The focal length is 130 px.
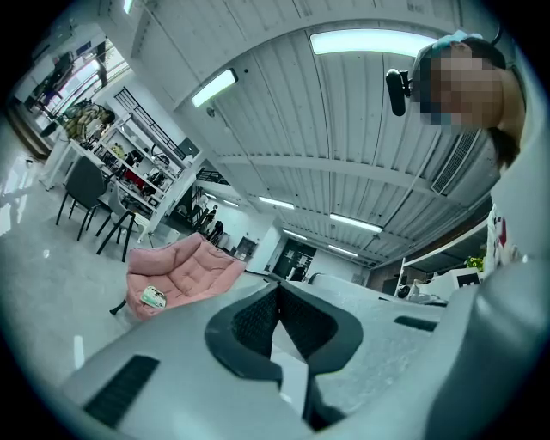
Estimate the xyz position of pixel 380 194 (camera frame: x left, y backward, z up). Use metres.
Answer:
(-2.012, -2.124, 0.483)

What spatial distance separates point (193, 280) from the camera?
943 mm

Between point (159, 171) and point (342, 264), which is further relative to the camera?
point (342, 264)

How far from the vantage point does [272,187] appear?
3.893 m

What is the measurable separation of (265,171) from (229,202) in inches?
113.50

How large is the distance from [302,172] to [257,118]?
4.668 ft

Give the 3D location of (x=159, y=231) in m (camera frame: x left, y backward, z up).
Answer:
(3.221, -2.871, -0.335)

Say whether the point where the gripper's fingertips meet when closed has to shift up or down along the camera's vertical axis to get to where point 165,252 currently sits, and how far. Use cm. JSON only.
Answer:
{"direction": "down", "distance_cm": 21.1}

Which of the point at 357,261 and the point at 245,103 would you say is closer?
the point at 245,103

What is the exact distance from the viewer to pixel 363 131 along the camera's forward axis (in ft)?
4.632

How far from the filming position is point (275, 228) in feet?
17.767

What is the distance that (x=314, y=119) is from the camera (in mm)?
1587

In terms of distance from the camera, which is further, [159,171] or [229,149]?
[229,149]

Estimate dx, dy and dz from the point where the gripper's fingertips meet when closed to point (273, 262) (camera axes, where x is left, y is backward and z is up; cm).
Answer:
(12.7, -505.2, -170.8)

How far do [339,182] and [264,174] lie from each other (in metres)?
1.992

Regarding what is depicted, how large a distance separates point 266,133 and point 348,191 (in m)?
2.023

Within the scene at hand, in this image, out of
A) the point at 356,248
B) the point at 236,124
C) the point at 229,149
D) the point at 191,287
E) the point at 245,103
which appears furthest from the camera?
the point at 356,248

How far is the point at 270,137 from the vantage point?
2284mm

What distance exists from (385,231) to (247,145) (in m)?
4.199

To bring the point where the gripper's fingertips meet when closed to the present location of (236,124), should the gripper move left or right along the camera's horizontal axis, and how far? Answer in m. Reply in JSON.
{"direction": "left", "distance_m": 0.824}

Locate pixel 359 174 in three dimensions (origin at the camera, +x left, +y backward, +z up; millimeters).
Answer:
(-1361, -1868, 747)

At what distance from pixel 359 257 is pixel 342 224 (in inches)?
83.62

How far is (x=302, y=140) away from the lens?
6.678ft

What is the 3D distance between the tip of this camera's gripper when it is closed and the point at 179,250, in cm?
124.6

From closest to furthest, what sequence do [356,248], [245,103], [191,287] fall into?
[191,287] < [245,103] < [356,248]

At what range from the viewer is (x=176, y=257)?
0.946m

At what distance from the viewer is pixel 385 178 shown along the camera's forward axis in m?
1.655
